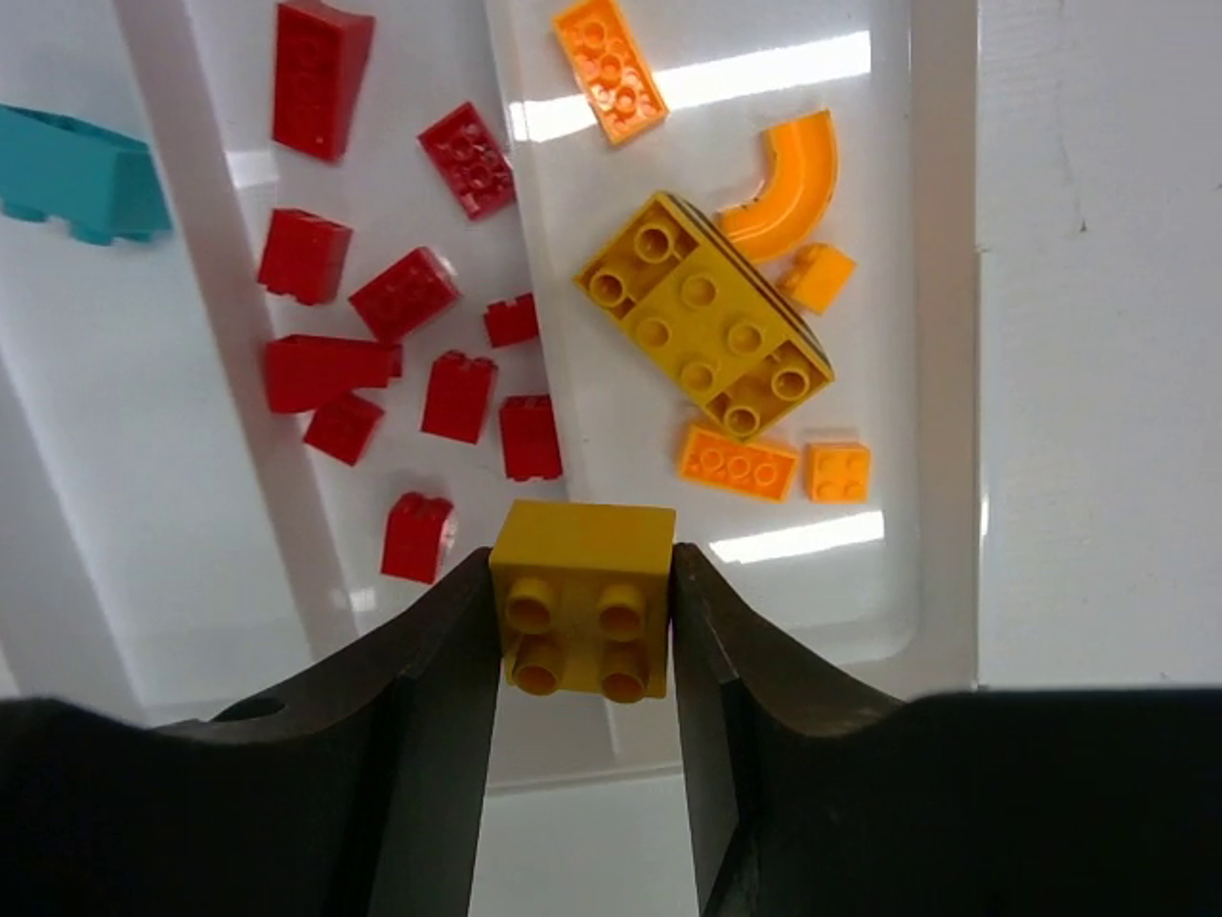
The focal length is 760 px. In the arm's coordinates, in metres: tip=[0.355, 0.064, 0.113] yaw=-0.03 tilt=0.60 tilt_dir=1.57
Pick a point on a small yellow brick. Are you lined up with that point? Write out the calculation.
Small yellow brick: at (583, 593)
Where the gripper would land if it went straight down: (588, 561)
Gap right in the picture ≈ 0.001 m
Gap up in the picture ≈ 0.001 m
Picture right, in the arm's axes = (cos(yaw), sin(yaw)) = (cos(-0.03), sin(-0.03)) = (1.000, -0.030)
Picture up, in the arm's axes = (-sin(yaw), cos(yaw)) = (0.030, 1.000)
Move = gap right * picture right + gap up * picture up = 0.001 * (1.000, -0.030) + 0.001 * (0.030, 1.000) = (0.001, 0.001) m
Goal = tip + move = (0.355, 0.064) + (0.001, 0.001) = (0.356, 0.065) m
Distance to move = sqrt(0.001^2 + 0.001^2) = 0.001 m
Lined up (within 0.02 m)? 0.001 < 0.02, so yes
